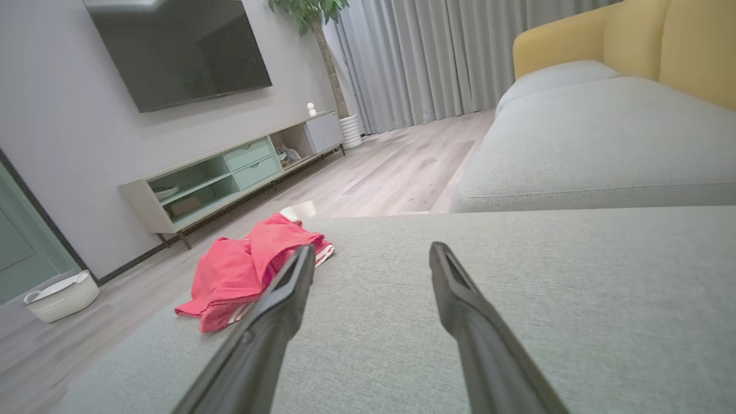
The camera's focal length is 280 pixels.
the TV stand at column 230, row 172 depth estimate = 2.089 m
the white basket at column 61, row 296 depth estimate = 1.440 m
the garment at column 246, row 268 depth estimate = 0.346 m
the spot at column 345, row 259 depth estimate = 0.385 m
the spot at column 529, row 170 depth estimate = 0.544 m
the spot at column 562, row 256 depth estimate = 0.267 m
